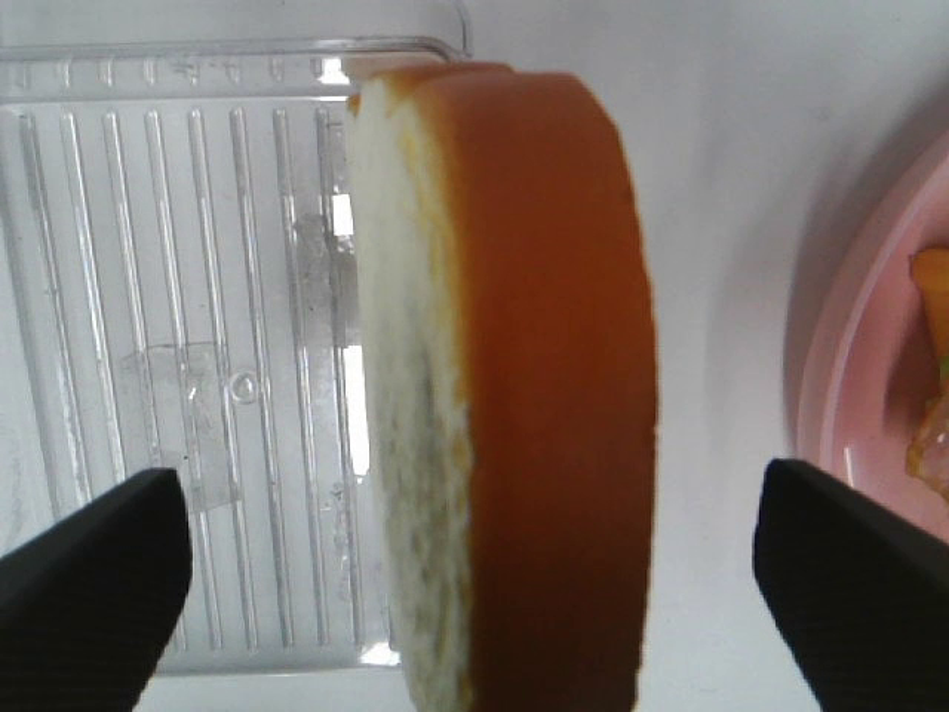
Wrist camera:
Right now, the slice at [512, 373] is 55 mm from the gripper tips.
